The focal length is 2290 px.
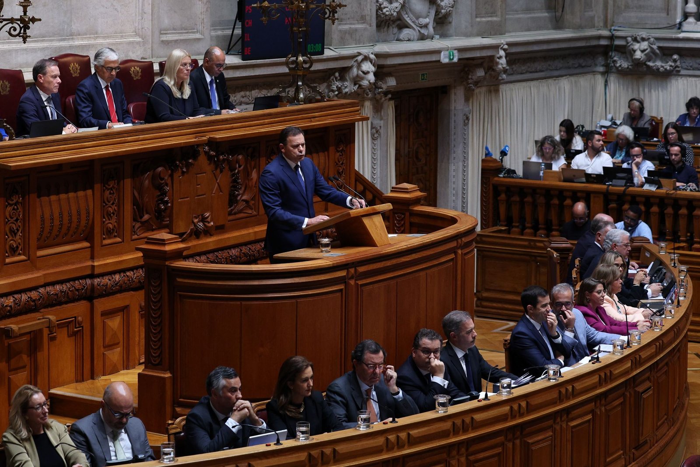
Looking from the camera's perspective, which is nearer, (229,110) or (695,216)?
(229,110)

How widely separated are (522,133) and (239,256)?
15.3 meters

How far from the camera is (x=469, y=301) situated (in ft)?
46.2

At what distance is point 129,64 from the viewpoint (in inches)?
674

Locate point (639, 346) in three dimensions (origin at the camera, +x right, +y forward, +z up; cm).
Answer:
(162, 1284, -64)

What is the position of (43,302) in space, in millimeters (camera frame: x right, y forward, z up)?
(-1582, 11812, -357)

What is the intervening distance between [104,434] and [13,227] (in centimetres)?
195

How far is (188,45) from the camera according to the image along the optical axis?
19750mm

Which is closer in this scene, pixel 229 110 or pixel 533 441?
pixel 533 441

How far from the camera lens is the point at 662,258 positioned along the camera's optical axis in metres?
17.7

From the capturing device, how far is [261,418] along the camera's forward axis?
34.2 ft

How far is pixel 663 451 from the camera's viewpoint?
13.9m

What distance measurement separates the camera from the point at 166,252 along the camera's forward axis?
36.4 feet

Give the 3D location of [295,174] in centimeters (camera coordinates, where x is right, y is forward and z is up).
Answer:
(-31, 1316, 34)

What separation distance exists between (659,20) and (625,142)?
7576 millimetres

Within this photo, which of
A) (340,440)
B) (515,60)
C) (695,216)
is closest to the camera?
(340,440)

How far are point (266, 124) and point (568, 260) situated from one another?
588cm

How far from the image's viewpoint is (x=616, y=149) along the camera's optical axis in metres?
25.0

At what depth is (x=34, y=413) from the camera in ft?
30.9

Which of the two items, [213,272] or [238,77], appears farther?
[238,77]

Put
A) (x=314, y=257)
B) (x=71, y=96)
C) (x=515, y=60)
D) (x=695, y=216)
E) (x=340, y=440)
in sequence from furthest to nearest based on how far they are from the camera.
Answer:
(x=515, y=60), (x=695, y=216), (x=71, y=96), (x=314, y=257), (x=340, y=440)

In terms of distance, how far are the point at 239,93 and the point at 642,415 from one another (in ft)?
27.0

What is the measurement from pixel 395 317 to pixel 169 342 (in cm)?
168
